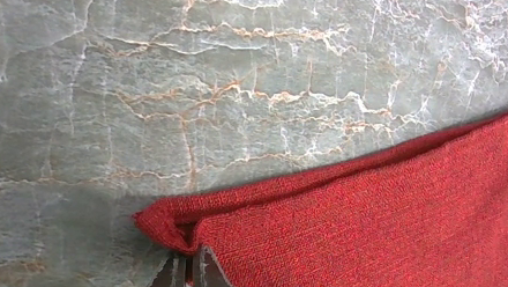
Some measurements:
Query: How far back from the lens is the cloth at pixel [420, 241]? (Unit: millimetres)
Result: Close to 209 millimeters.
Query: Relative to the TCP, is the cloth at pixel [420, 241] off to the right? True or false?
Result: True
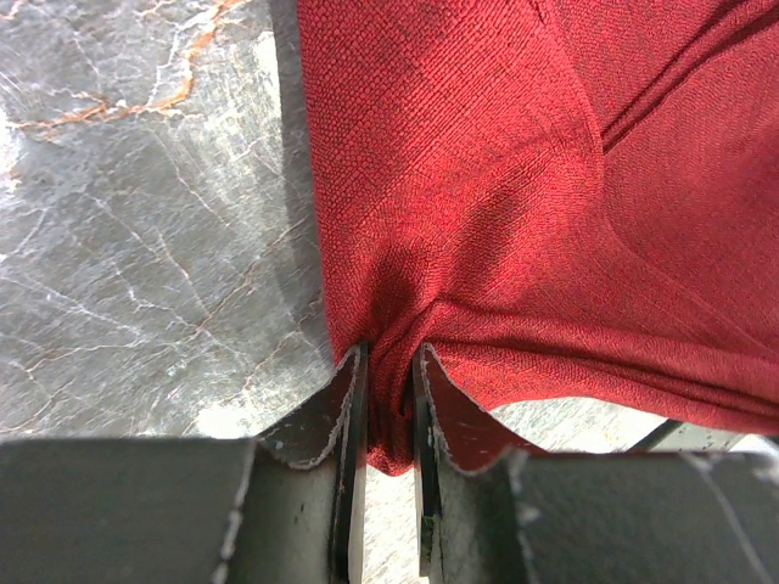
Query: How far back from the lens is the cloth at pixel [548, 175]? (Unit: millimetres)
Result: Close to 156 millimeters.
Query: Relative to the TCP, is the cloth at pixel [548, 175] off to the right? True or false?
Result: True
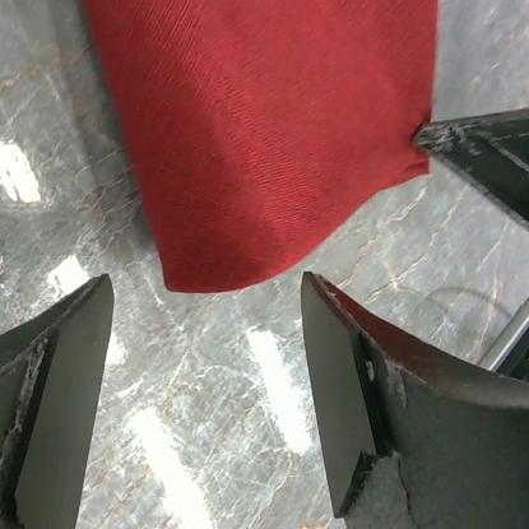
Query: How far back from the lens is the cloth at pixel [268, 43]? (Unit: millimetres)
Result: Close to 209 millimeters.
Query: Relative to the TCP, is the cloth at pixel [268, 43] off to the right? True or false?
Result: True
